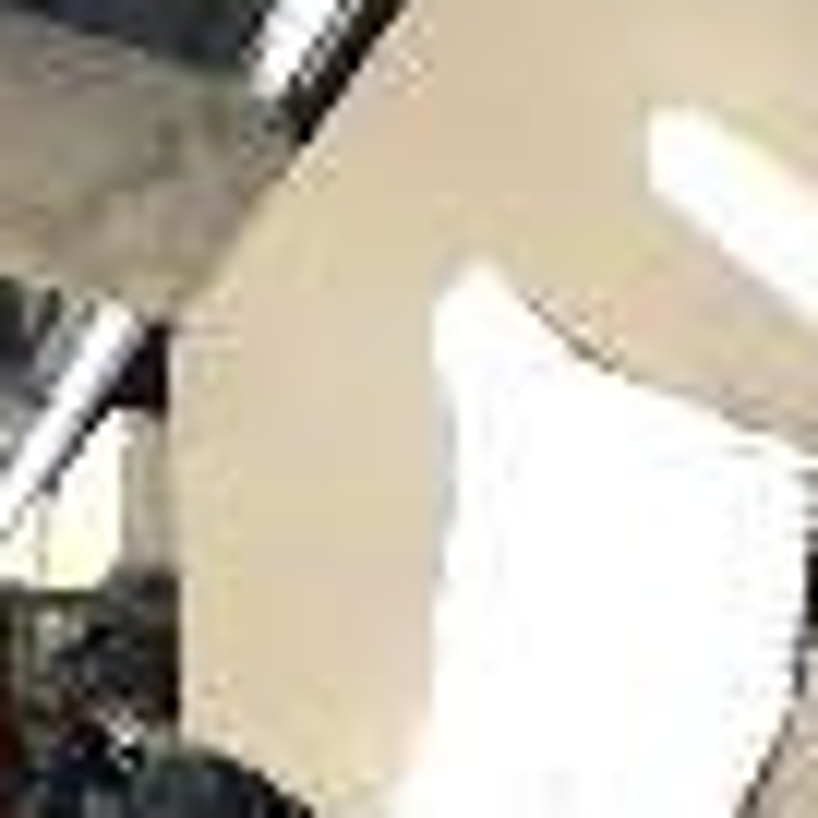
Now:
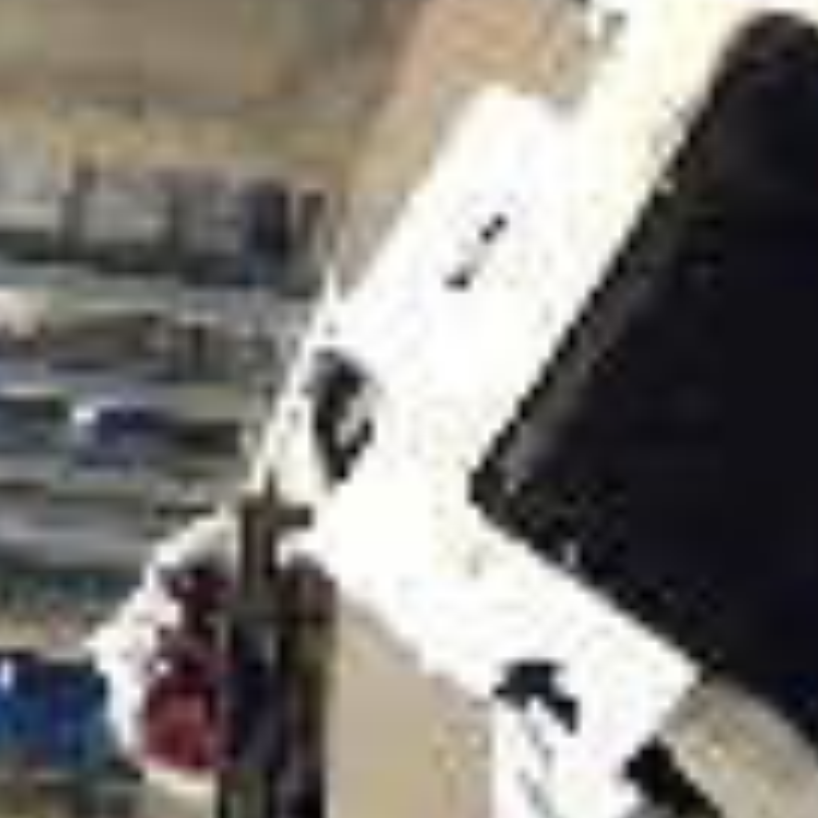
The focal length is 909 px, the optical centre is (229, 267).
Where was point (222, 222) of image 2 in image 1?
out of view
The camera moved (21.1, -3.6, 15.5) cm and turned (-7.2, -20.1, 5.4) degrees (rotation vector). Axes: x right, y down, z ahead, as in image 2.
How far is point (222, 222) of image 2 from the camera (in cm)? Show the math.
Match in image 1: out of view, so can't triangulate
Depth by eye ≈ 416.3 cm
